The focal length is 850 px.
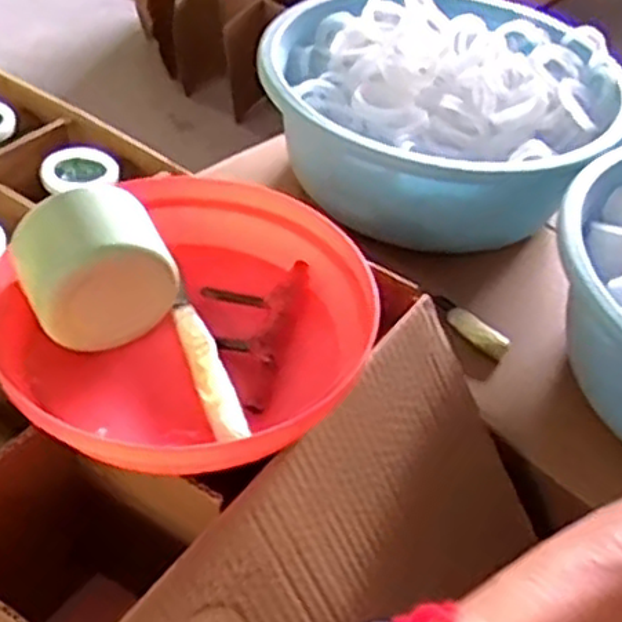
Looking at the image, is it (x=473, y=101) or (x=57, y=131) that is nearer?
(x=57, y=131)

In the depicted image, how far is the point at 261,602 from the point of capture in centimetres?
47.0

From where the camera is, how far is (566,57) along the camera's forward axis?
3.385 ft

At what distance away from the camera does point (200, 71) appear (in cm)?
169.4

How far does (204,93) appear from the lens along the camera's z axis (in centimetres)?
171.0

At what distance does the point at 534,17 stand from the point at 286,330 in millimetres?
793

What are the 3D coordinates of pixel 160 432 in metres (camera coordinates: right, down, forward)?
(-0.087, 0.070, 0.490)

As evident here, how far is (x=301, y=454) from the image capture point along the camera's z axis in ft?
1.645

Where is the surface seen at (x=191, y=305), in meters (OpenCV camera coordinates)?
(-0.078, -0.004, 0.553)

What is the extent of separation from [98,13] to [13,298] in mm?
1582

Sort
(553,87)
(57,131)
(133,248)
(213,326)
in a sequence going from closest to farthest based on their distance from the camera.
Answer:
(133,248) < (213,326) < (57,131) < (553,87)

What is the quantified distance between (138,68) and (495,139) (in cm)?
107.9

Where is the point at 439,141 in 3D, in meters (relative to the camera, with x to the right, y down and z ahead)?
(0.131, -0.173, 0.869)

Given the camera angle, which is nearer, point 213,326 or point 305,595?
point 305,595

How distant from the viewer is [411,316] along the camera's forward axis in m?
0.592

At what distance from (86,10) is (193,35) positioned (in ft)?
1.364

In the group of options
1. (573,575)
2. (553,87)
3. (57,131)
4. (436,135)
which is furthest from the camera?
(553,87)

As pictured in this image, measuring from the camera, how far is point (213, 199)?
59.7 cm

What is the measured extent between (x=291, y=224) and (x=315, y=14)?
1.645 ft

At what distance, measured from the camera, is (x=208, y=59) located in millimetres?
1686

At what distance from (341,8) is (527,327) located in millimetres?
439

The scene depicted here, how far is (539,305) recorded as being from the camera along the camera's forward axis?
1.012 meters

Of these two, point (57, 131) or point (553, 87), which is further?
point (553, 87)
